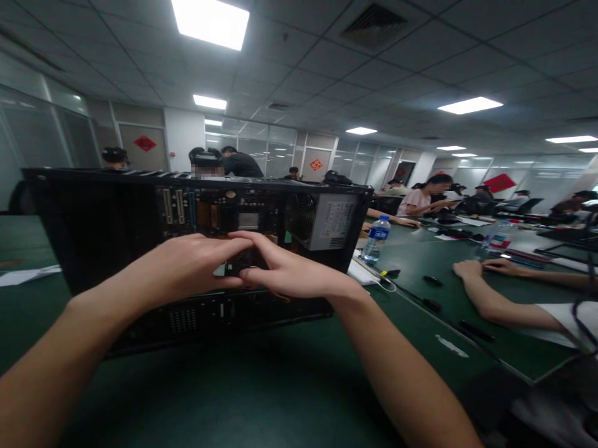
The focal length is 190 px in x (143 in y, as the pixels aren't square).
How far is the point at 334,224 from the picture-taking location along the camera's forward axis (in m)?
0.34

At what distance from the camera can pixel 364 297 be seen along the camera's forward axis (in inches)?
8.62

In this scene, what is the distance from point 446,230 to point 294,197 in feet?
4.84

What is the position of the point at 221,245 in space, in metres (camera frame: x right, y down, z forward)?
(-0.085, 0.031, 0.208)

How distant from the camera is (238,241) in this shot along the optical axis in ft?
0.73

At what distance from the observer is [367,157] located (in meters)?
7.52

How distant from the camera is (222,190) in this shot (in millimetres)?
382

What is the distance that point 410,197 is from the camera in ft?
7.21

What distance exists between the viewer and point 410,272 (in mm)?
754

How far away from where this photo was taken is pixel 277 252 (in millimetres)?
227

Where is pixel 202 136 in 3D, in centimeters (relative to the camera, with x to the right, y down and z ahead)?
(-242.9, -291.1, 471.2)

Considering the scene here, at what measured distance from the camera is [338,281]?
0.21 metres

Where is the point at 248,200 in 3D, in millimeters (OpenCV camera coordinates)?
(-109, -67, 406)

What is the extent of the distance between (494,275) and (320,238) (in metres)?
0.89

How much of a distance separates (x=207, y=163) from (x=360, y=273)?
99.2cm

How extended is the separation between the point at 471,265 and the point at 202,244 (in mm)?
916

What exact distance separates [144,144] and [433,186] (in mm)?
6210
